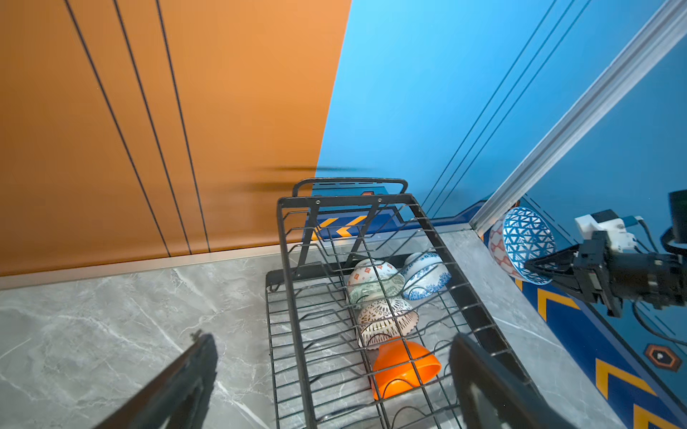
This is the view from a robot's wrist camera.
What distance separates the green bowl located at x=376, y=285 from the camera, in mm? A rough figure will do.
421
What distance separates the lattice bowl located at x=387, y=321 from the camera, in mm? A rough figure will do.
391
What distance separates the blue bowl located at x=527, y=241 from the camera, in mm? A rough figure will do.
415
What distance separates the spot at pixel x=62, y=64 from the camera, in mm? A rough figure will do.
249
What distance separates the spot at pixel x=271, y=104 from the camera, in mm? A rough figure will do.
344
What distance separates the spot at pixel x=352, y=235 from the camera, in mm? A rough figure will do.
650
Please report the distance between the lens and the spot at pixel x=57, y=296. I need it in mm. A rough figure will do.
388
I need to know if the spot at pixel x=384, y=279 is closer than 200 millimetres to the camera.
Nope.
